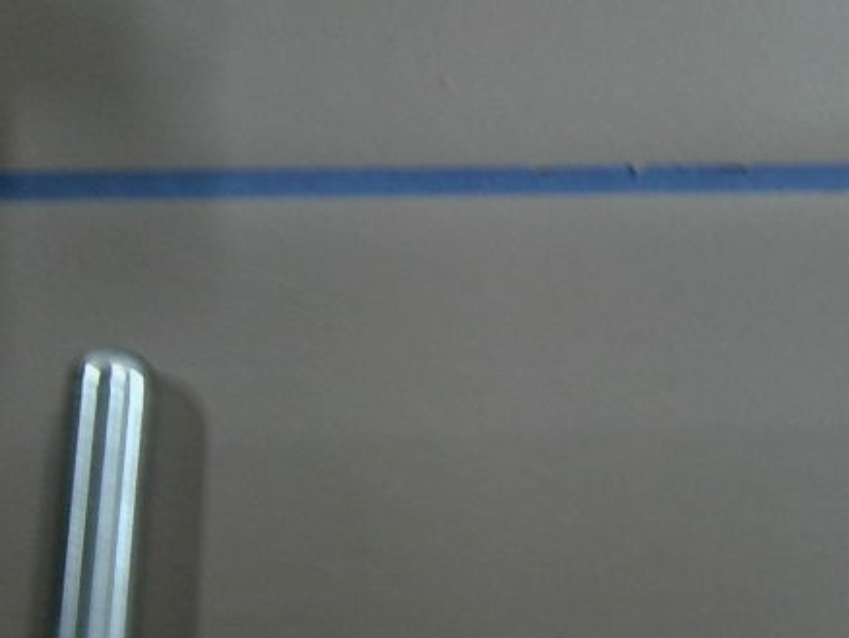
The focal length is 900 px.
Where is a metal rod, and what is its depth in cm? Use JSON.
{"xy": [115, 381], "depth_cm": 25.6}
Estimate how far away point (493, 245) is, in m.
0.282
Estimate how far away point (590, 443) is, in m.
0.278
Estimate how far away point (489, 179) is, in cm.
28.4
